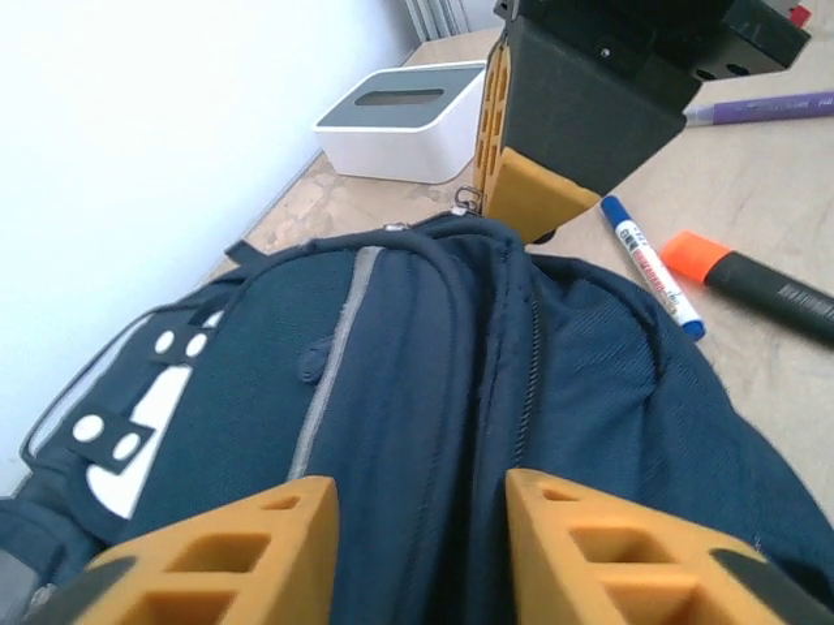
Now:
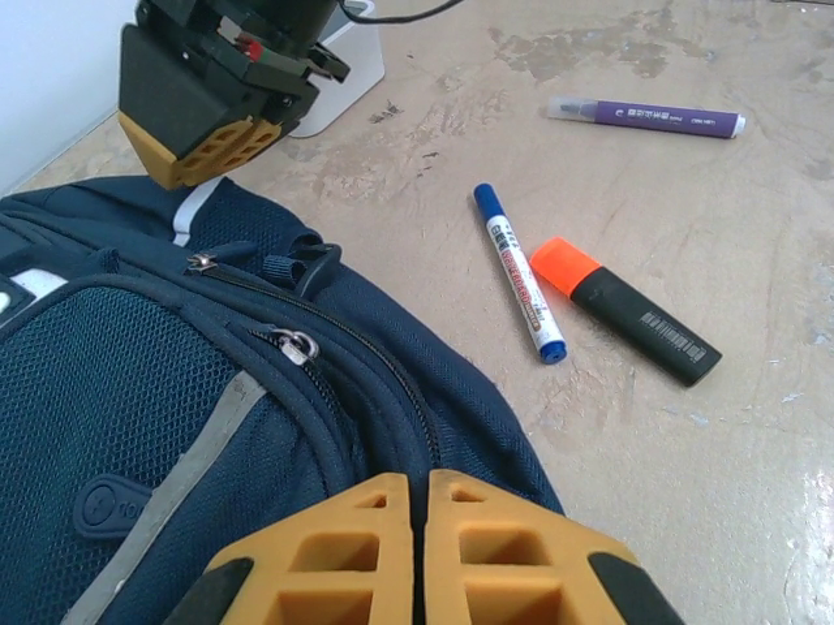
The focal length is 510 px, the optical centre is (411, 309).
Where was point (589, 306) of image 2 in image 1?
[724, 289]
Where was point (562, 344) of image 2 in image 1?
[700, 323]
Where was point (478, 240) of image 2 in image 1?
[609, 244]
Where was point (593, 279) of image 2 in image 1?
[725, 263]
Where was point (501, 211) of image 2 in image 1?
[627, 217]
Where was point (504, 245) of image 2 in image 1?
[634, 245]
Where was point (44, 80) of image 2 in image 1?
[240, 172]
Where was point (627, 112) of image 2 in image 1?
[746, 108]
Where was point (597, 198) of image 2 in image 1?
[723, 192]
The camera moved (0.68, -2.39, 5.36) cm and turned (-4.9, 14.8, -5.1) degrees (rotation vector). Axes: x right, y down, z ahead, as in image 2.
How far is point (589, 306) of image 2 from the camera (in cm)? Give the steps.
In image 1: (724, 289)
Lens distortion: small
With the camera's turn undone = (724, 289) rotated by (4.9, -14.8, 5.1) degrees = (568, 269)
Parallax in y = 269 - 306 = -37 px
Pixels from centre = 269 - 309 = -40 px
Depth = (focal length * move down - pixels from centre * move ahead) / parallax = (510 * (-2.39) - (-40) * 5.36) / (-37) = (-1218.9 - (-214.4)) / (-37) = -1004.5 / (-37) = 27.1 cm
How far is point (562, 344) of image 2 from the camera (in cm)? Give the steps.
In image 1: (700, 323)
Lens distortion: small
With the camera's turn undone = (700, 323) rotated by (4.9, -14.8, 5.1) degrees = (545, 298)
Parallax in y = 298 - 344 = -46 px
Pixels from centre = 298 - 309 = -11 px
Depth = (focal length * move down - pixels from centre * move ahead) / parallax = (510 * (-2.39) - (-11) * 5.36) / (-46) = (-1218.9 - (-58.96)) / (-46) = -1159.94 / (-46) = 25.2 cm
